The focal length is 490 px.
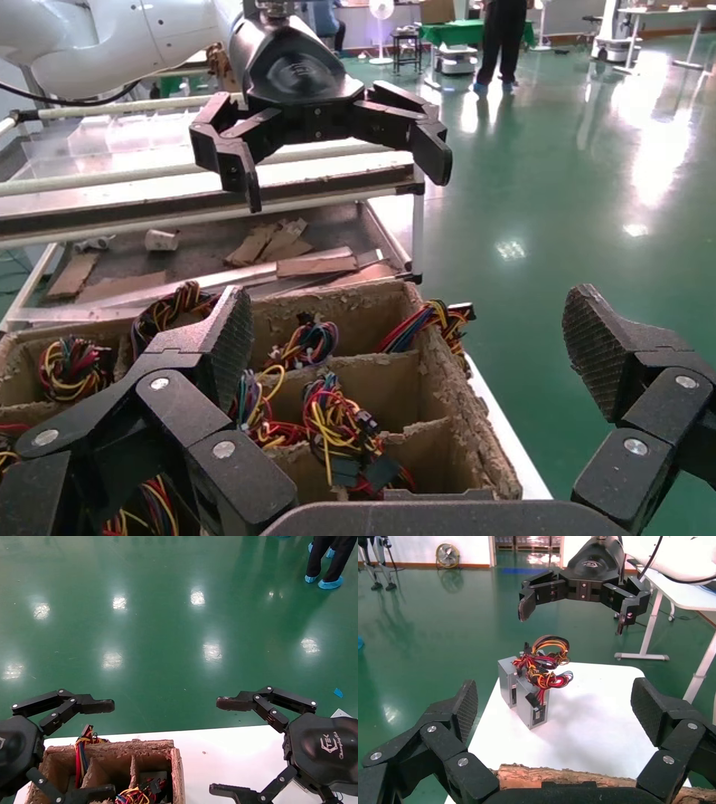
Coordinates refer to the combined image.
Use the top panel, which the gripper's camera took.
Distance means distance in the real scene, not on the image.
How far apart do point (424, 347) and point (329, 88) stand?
0.232m

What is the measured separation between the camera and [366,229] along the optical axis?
5.137 feet

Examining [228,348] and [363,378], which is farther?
[363,378]

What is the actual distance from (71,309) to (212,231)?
0.511 metres

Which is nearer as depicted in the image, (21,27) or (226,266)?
(21,27)

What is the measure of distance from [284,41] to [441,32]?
444.1 cm

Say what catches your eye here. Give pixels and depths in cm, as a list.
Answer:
- metal rack [176,211]: 98.9 cm
- partitioned cardboard box [456,403]: 36.9 cm

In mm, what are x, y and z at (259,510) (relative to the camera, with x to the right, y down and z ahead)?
(-14, 35, 69)

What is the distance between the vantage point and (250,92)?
0.294 metres

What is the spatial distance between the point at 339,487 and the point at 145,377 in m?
0.251

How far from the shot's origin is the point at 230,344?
12.9 centimetres

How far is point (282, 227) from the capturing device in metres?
1.573

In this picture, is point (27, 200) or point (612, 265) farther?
point (612, 265)

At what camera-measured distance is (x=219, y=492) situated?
0.074 m

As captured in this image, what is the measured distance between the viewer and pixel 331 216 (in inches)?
65.10

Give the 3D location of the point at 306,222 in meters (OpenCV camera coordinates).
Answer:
(-0.169, -0.148, 1.608)

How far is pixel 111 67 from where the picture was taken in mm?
485

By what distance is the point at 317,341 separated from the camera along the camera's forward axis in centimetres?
43.3
